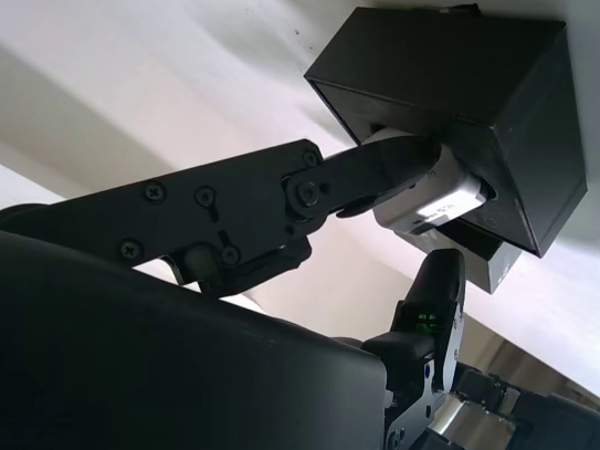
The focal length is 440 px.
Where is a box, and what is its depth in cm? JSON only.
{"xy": [509, 104], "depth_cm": 12.1}
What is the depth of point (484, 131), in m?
0.123
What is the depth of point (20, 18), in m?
0.643
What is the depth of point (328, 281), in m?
1.231
